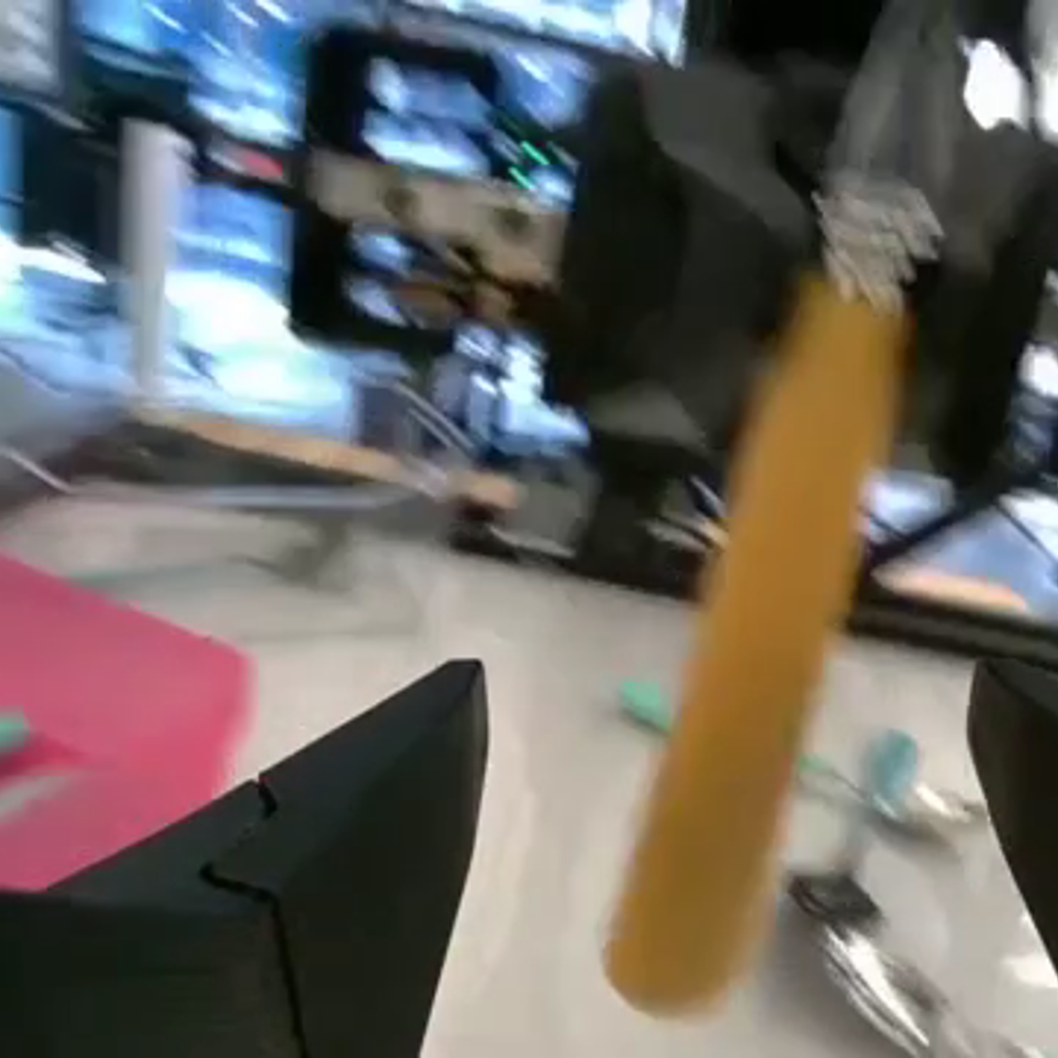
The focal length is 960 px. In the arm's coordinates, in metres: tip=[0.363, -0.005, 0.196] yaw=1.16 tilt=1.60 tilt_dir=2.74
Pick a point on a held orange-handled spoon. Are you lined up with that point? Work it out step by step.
Held orange-handled spoon: pixel (768, 630)
Going straight down, the gripper lands at: (732, 704)
Gap right in the image ≈ 0.002 m
Gap up in the image ≈ -0.001 m
Image right, in the arm's axes = (cos(yaw), sin(yaw)) = (cos(1.16), sin(1.16)) = (0.399, 0.917)
Image up, in the arm's axes = (-sin(yaw), cos(yaw)) = (-0.917, 0.399)
Move = gap right * image right + gap up * image up = 0.002 * (0.399, 0.917) + (-0.001) * (-0.917, 0.399) = (0.002, 0.001) m
Goal = tip + move = (0.363, -0.005) + (0.002, 0.001) = (0.365, -0.004) m
Length of the move = sqrt(0.002^2 + 0.001^2) = 0.002 m
Lined up (within 0.02 m)? 0.002 < 0.02, so yes
